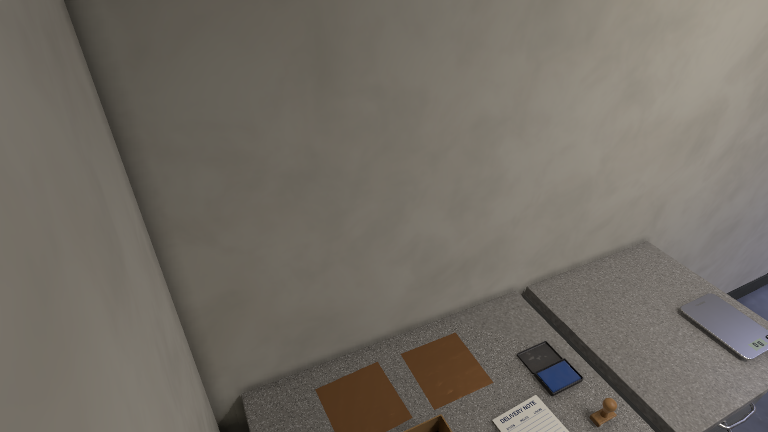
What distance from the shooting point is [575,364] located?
1.241 m

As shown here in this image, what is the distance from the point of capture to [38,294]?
0.256 m

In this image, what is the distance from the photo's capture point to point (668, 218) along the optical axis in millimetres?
1689

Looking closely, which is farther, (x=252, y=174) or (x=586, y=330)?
(x=586, y=330)

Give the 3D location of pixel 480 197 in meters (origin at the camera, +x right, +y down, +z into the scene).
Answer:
(0.249, -0.048, 1.141)

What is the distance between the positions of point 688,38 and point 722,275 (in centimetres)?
173.3

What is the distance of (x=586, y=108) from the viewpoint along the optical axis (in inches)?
44.65

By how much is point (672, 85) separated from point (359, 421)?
1.244 meters

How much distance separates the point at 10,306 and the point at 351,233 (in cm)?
79.9

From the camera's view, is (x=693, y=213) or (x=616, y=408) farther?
(x=693, y=213)

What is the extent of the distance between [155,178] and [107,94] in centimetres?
15.2

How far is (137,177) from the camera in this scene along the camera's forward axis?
0.732 m

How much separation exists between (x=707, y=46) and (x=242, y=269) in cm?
135.3

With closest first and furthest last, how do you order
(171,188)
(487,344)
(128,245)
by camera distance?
1. (128,245)
2. (171,188)
3. (487,344)

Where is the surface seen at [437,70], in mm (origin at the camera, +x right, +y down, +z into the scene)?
(106, -288, 875)

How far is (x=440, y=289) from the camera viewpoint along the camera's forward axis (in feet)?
4.211

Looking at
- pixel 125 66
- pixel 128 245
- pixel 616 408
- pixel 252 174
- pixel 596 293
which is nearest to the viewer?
pixel 128 245

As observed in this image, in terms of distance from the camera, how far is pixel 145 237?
2.451 ft

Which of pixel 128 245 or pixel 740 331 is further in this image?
pixel 740 331

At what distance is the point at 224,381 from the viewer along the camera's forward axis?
109.2 centimetres

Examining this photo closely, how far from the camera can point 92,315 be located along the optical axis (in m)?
0.347

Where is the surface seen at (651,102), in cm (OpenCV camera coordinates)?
(75.2, -31.9, 124.2)

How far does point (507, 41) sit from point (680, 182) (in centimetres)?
106.8
